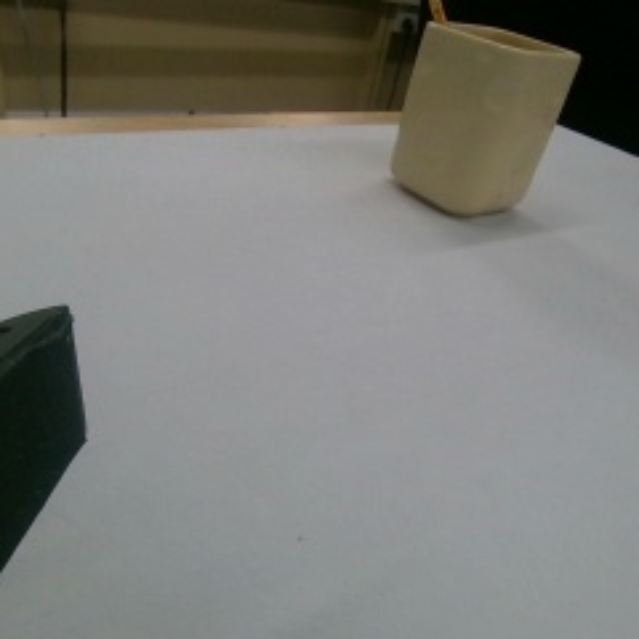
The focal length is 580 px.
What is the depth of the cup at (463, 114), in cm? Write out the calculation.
True size ≈ 10.1 cm
Opposite edges: (406, 93), (546, 145)
Size in pixels = √((546 − 406)² + (145 − 93)²) = 149 px
Depth = focal length × true size ÷ size in pixels = 580 × 10.1 ÷ 149 = 39.3 cm
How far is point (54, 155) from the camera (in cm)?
37.3
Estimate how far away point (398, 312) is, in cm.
28.9
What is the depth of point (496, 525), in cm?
19.2
